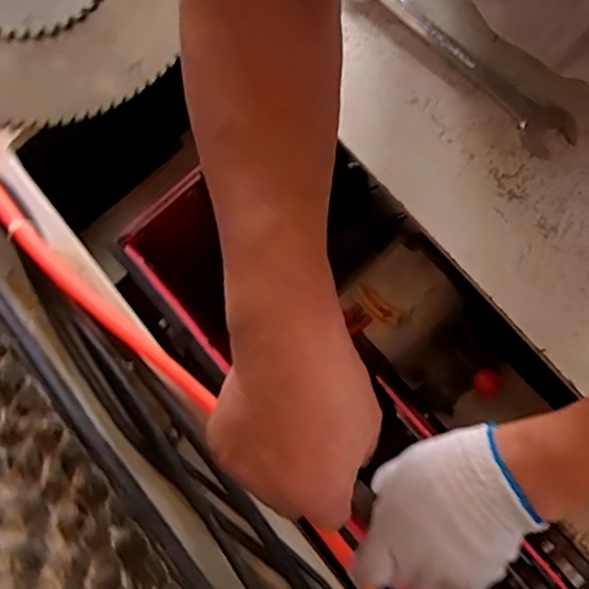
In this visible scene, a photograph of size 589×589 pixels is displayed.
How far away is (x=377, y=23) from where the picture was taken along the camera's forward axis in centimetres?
51.2

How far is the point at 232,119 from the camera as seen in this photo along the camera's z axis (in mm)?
297

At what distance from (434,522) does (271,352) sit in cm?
18.7

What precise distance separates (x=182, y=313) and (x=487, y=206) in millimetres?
299

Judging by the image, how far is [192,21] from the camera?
0.309m

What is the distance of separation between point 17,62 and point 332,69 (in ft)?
1.204

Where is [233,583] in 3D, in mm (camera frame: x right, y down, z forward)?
(-43, 214, 453)

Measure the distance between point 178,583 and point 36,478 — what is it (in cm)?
13.3

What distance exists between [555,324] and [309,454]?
25.4 cm

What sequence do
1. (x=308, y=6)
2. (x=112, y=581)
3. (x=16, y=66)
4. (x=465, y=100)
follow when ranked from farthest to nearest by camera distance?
(x=16, y=66), (x=465, y=100), (x=112, y=581), (x=308, y=6)

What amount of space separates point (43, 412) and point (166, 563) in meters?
0.149

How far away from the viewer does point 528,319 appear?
1.494 feet

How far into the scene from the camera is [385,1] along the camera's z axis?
20.24 inches

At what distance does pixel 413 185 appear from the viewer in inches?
19.05

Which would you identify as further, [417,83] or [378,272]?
[378,272]

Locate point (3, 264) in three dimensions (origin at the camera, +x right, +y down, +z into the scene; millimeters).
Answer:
(-255, -28, 544)

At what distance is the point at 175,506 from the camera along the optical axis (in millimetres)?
461

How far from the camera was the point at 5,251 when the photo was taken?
544 millimetres

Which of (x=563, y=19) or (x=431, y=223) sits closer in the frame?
(x=563, y=19)

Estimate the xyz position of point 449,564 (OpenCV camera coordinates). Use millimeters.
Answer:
(104, 179, 390)

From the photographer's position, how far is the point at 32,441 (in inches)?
18.77

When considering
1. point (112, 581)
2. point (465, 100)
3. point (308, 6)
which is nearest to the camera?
point (308, 6)

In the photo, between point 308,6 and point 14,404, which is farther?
point 14,404
